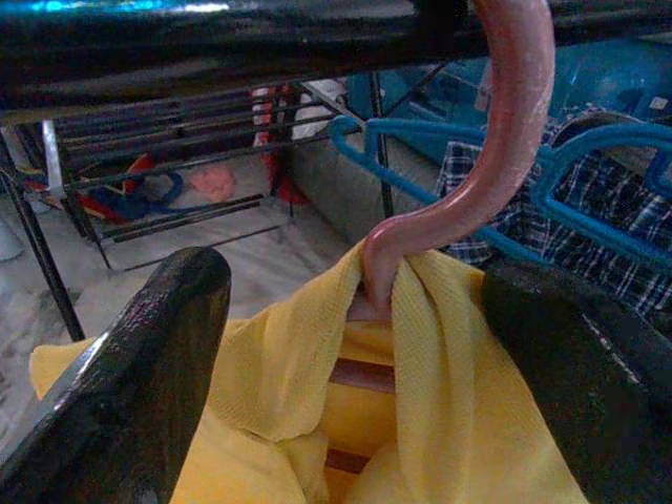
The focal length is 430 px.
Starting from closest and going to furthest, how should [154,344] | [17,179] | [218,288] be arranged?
[154,344], [218,288], [17,179]

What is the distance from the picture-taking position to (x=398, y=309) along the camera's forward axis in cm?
8.7

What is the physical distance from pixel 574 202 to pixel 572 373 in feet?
1.095

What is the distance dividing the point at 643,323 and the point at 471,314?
0.033m

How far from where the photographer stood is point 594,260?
366 millimetres

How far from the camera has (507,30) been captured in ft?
0.204

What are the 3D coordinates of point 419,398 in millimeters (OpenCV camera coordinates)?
(16, 31, 90)

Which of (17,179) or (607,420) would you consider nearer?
(607,420)

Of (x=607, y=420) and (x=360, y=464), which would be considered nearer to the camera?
(x=607, y=420)

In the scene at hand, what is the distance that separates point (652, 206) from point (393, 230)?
0.319 meters

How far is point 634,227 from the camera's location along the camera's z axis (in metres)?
0.326

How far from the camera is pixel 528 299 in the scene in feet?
0.266

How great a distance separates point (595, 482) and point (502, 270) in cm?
4.1

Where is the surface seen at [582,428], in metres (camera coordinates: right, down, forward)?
(0.039, 0.029, 0.069)

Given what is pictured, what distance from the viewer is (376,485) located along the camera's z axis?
104mm

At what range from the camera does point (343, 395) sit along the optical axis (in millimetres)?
112

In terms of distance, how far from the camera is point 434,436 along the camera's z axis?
3.68 inches
